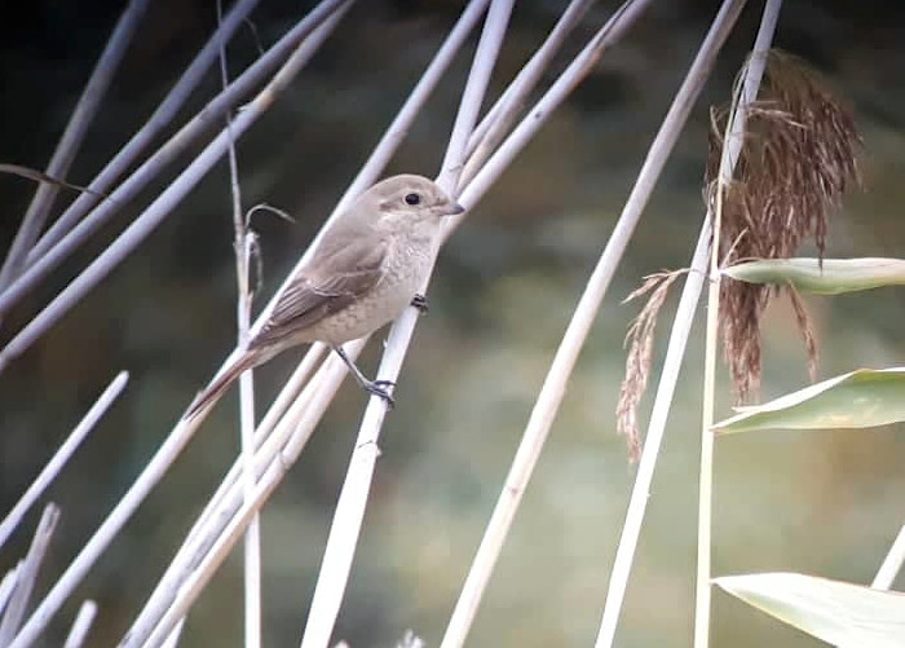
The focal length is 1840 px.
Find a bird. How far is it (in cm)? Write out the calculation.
Position in the image: (352, 278)
Edge pixels: (189, 418), (442, 190)
Apparent size = √((442 - 189)² + (418 - 190)²) = 341 px
True size ≈ 15.5 cm
Distance = focal length × true size / apparent size = 1840 × 15.5 / 341 = 83.6 cm
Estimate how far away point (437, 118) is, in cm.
98.3
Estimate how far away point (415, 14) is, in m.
0.979
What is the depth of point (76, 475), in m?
0.961
